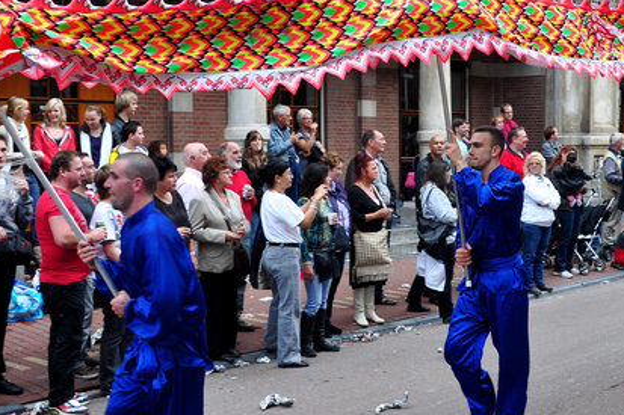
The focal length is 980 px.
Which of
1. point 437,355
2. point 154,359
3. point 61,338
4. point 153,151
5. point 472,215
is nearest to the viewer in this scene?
point 154,359

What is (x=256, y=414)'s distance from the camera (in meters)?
7.06

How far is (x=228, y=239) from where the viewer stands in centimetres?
855

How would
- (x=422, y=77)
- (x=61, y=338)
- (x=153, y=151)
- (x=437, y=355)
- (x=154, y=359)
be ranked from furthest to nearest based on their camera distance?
(x=422, y=77)
(x=153, y=151)
(x=437, y=355)
(x=61, y=338)
(x=154, y=359)

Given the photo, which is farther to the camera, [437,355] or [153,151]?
[153,151]

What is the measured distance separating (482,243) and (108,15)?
2836 millimetres

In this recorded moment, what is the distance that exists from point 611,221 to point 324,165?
277 inches

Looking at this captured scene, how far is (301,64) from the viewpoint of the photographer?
689 centimetres

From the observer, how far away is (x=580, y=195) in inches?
527

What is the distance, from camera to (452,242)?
10314 millimetres

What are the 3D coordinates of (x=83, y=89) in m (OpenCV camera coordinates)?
(-3.29, -1.71, 14.60)

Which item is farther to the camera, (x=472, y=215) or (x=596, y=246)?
(x=596, y=246)

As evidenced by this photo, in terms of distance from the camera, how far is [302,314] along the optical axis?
8.99 m

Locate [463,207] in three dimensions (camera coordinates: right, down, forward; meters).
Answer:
(0.95, 0.00, 6.12)

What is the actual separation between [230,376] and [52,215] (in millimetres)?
2032

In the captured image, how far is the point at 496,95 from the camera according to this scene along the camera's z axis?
21.5 meters

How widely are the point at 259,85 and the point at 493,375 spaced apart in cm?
307

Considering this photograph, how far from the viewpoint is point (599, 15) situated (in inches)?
285

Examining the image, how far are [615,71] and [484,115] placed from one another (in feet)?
46.6

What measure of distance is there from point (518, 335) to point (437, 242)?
428cm

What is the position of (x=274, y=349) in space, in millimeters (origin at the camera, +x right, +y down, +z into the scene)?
(-337, 1291, 9005)

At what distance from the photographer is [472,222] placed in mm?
6067

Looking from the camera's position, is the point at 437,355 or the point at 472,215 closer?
the point at 472,215
